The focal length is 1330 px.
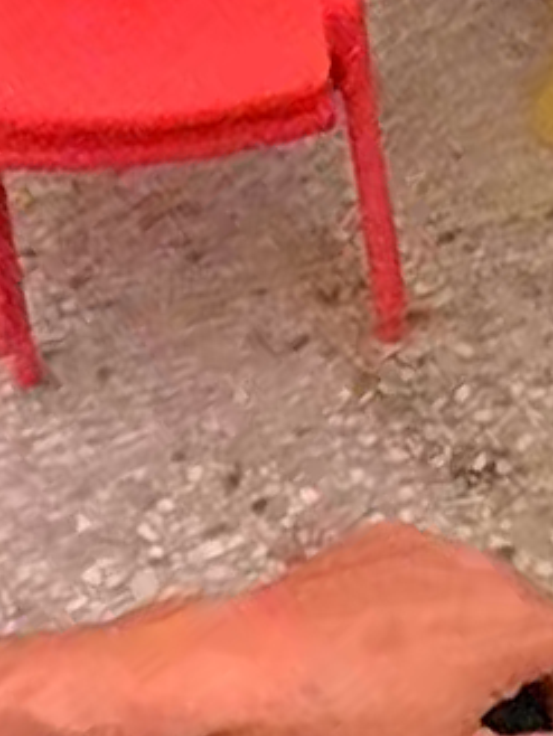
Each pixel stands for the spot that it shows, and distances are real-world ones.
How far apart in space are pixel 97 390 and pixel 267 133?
12.31 inches

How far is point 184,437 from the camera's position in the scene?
1.118m

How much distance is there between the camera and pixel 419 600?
0.414 m

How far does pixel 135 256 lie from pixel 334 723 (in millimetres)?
876

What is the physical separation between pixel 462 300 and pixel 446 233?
0.243ft

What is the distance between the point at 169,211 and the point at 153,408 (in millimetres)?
215

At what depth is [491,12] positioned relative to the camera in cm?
137.3

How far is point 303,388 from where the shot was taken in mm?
1121

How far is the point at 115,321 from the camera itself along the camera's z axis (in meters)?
1.197

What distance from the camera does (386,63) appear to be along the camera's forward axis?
4.491 ft

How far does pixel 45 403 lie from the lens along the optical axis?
1145 millimetres

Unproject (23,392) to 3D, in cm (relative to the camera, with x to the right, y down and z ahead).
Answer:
(-21.6, 2.0, 115.4)

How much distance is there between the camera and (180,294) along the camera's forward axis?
47.38 inches

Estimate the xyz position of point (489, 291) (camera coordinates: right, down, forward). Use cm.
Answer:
(18.6, -6.7, 114.7)

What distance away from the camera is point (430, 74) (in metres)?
1.352

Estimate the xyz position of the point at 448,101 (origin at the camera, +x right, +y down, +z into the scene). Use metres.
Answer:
(0.172, -0.266, 1.304)
